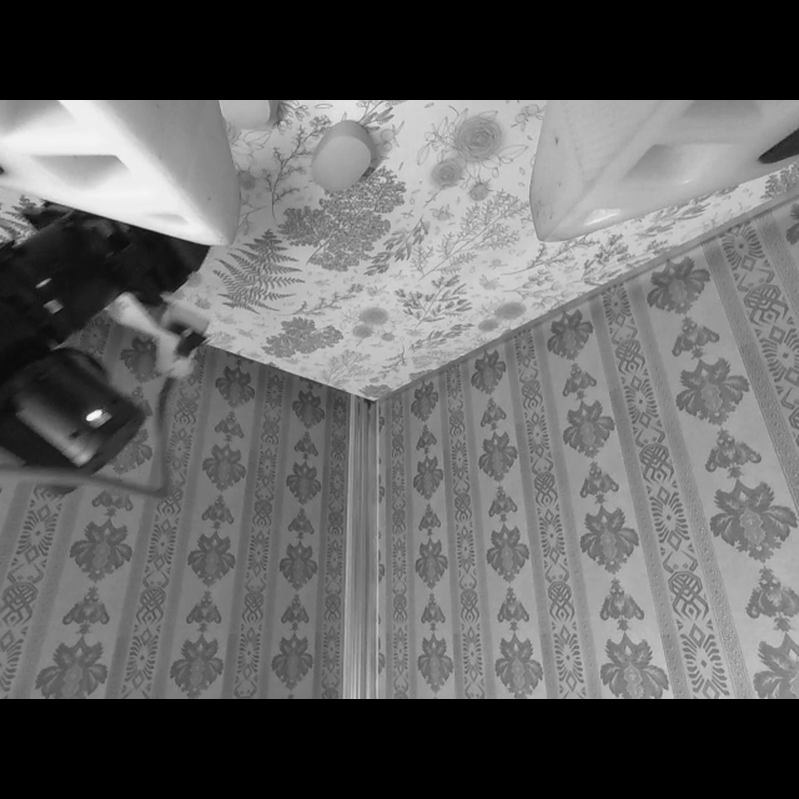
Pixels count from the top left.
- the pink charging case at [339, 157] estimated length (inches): 2.4
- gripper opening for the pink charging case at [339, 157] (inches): 1.7
